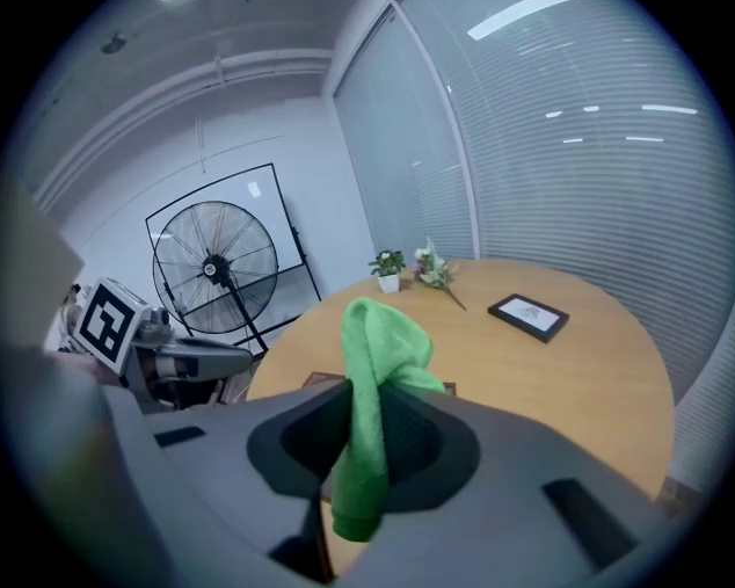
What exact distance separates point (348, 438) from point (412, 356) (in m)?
0.070

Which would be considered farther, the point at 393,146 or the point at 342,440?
the point at 393,146

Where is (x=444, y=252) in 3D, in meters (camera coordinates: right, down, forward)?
(0.448, -0.244, 0.955)

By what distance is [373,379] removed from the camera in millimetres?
103

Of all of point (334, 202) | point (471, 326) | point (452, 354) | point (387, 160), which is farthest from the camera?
point (334, 202)

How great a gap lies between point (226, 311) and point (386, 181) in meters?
1.448

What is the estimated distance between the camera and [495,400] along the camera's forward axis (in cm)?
18.7

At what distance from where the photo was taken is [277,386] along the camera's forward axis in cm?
31.9

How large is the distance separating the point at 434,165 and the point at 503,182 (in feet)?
1.273

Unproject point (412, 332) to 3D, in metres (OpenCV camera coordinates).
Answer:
(0.032, 0.028, 0.123)

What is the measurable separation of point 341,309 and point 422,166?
89.7 centimetres

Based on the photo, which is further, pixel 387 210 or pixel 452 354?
pixel 387 210

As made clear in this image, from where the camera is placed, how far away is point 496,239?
656 mm

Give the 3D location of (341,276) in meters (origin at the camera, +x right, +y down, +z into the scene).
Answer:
(-0.262, -0.175, 1.741)

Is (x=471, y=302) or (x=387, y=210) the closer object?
(x=471, y=302)

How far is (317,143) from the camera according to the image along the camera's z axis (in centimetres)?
134.7

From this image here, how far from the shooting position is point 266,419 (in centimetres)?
5.3

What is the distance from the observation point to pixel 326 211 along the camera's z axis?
1.532 metres

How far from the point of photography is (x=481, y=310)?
380mm

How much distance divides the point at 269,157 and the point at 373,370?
2.006 m

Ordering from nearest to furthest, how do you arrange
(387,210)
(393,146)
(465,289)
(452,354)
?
(452,354), (465,289), (393,146), (387,210)

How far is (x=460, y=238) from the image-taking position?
82.1 centimetres

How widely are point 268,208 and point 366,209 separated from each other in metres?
0.869
